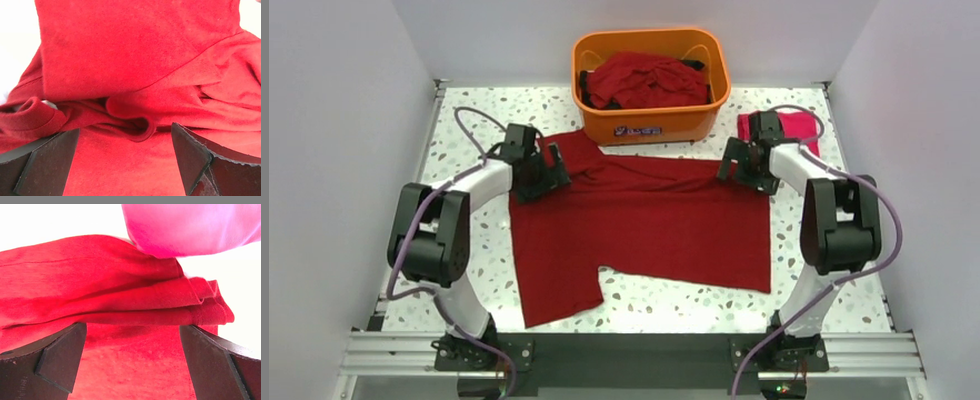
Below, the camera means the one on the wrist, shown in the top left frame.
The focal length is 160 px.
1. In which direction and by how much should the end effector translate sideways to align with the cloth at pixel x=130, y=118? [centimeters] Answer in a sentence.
The lateral offset of the cloth at pixel x=130, y=118 from the gripper fingertips is 0.6 cm to the right.
